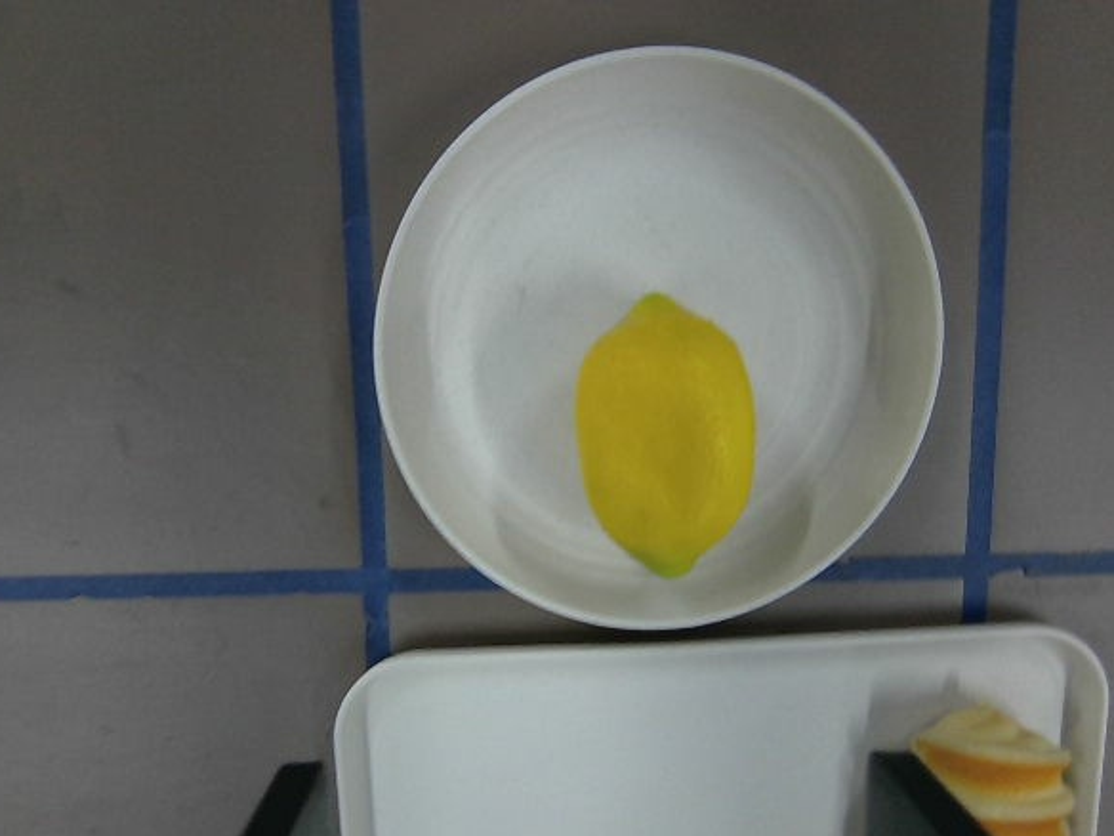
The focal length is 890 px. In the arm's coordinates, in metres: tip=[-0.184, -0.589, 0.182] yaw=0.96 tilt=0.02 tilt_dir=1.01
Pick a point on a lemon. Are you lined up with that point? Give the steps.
Lemon: at (664, 390)
Where the gripper would land: (551, 563)
Error right in the picture ≈ 0.034 m
Error up in the picture ≈ 0.065 m
Picture right, in the arm's axes = (cos(yaw), sin(yaw)) = (cos(0.96), sin(0.96)) = (0.574, 0.819)
Picture up, in the arm's axes = (-sin(yaw), cos(yaw)) = (-0.819, 0.574)
Move = error right × picture right + error up × picture up = 0.034 × (0.574, 0.819) + 0.065 × (-0.819, 0.574) = (-0.034, 0.065) m
Goal = tip + move = (-0.184, -0.589) + (-0.034, 0.065) = (-0.218, -0.524) m
Length of the move = √((-0.034)² + 0.065²) = 0.073 m
Lined up (within 0.02 m)? 0.073 ≥ 0.02, so no
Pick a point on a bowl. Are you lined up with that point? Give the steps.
Bowl: at (689, 172)
Where the gripper would land: (551, 563)
Error right in the picture ≈ 0.052 m
Error up in the picture ≈ 0.140 m
Picture right, in the arm's axes = (cos(yaw), sin(yaw)) = (cos(0.96), sin(0.96)) = (0.574, 0.819)
Picture up, in the arm's axes = (-sin(yaw), cos(yaw)) = (-0.819, 0.574)
Move = error right × picture right + error up × picture up = 0.052 × (0.574, 0.819) + 0.140 × (-0.819, 0.574) = (-0.085, 0.123) m
Goal = tip + move = (-0.184, -0.589) + (-0.085, 0.123) = (-0.269, -0.466) m
Length of the move = √((-0.085)² + 0.123²) = 0.150 m
Lined up (within 0.02 m)? 0.150 ≥ 0.02, so no
